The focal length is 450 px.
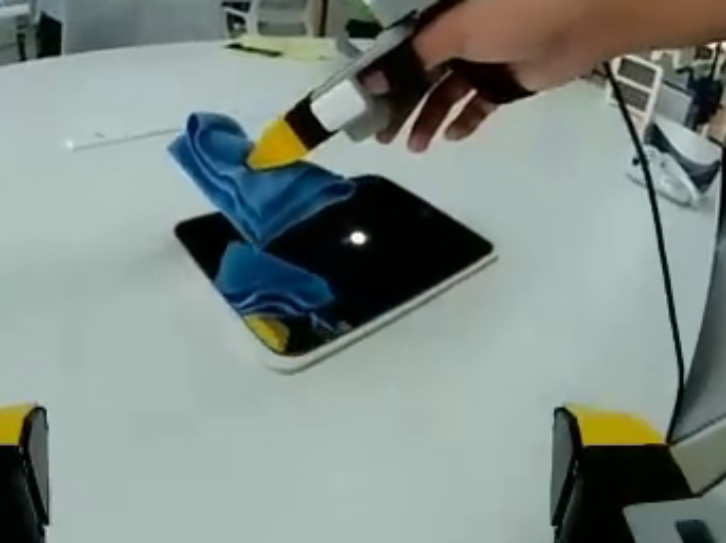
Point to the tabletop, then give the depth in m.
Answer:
(7, 291), 0.234 m

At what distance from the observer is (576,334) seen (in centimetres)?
31.9

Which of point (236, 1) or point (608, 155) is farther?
point (236, 1)

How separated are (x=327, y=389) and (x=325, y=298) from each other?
6.9 centimetres

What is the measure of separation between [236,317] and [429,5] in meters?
0.215

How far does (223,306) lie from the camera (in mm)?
277

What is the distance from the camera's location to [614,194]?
58.5 centimetres

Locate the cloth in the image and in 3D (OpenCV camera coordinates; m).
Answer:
[251,181], at (-0.069, -0.056, 0.270)

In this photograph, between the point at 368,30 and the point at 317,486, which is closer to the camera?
the point at 317,486

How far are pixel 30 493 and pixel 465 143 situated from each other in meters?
0.639

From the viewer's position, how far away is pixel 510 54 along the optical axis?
213 mm

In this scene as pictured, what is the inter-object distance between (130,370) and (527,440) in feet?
0.744

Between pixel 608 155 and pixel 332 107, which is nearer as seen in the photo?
pixel 332 107

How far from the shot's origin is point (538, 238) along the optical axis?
0.427 meters

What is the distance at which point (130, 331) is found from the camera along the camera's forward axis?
0.794ft

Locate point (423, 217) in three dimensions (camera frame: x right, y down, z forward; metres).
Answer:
(0.056, -0.048, 0.408)

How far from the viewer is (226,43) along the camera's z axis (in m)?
0.990

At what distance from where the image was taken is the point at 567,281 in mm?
376

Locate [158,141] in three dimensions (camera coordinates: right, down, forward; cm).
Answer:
(-23.2, -14.7, 45.9)

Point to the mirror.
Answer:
(342,257)
